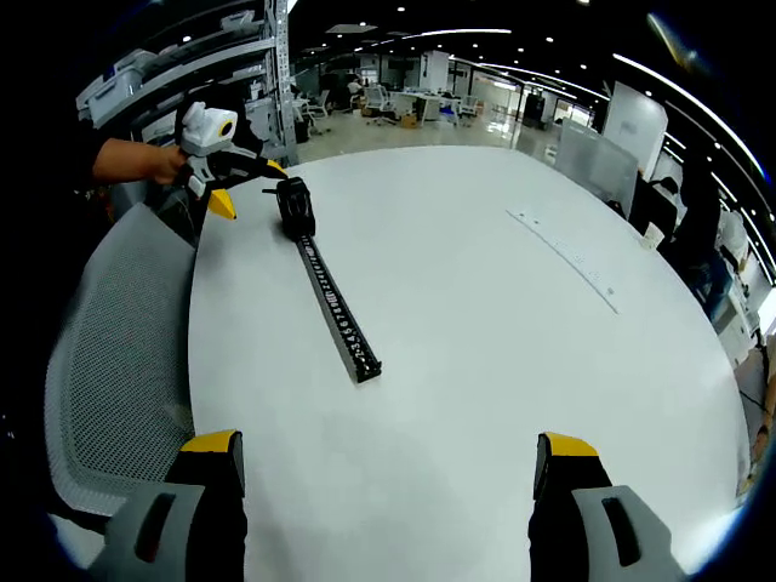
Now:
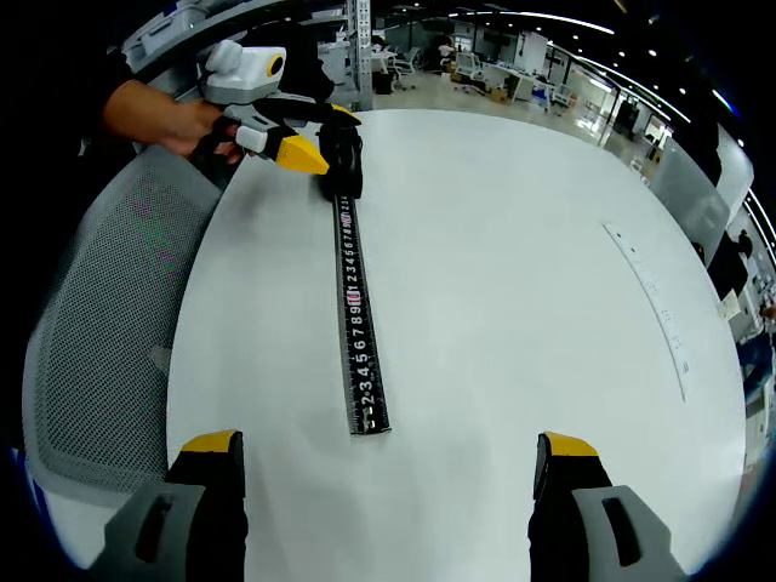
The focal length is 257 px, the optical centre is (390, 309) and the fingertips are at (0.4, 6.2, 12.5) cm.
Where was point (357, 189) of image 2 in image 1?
[311, 229]
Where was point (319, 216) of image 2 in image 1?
[287, 253]
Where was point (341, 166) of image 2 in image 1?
[299, 213]
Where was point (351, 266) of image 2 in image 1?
[322, 282]
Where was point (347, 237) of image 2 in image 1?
[314, 262]
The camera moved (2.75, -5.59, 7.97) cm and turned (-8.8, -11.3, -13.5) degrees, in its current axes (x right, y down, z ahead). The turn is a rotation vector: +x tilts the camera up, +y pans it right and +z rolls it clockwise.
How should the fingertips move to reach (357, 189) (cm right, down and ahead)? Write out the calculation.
In image 1: (311, 229)
Lens distortion: small
With the camera's turn undone = (311, 229) rotated by (8.8, 11.3, 13.5) degrees = (386, 176)
Disparity in x = 386 - 357 = 29 px
Pixels from centre = 386 - 390 = -4 px
Depth = (focal length × move right - pixels from centre × move ahead) / disparity = (257 × 2.75 - (-4) × 7.97) / 29 = (706.75 - (-31.88)) / 29 = 738.63 / 29 = 25.5 cm
Right of the camera ≈ -3.6 cm
Down from the camera ≈ -13.0 cm
From the fingertips = (right, down, depth) - fingertips = (-3.6, -13.0, 25.5) - (0.4, 6.2, 12.5) = (-4.0, -19.2, 13.0) cm
Is that point where the fingertips would close? no
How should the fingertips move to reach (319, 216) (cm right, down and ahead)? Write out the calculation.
In image 1: (287, 253)
Lens distortion: too large to triangulate
Depth by eye ≈ 25.6 cm
Right of the camera ≈ -7.6 cm
Down from the camera ≈ -10.0 cm
From the fingertips = (right, down, depth) - fingertips = (-7.6, -10.0, 25.6) - (0.4, 6.2, 12.5) = (-8.0, -16.2, 13.1) cm
Is that point where the fingertips would close? no
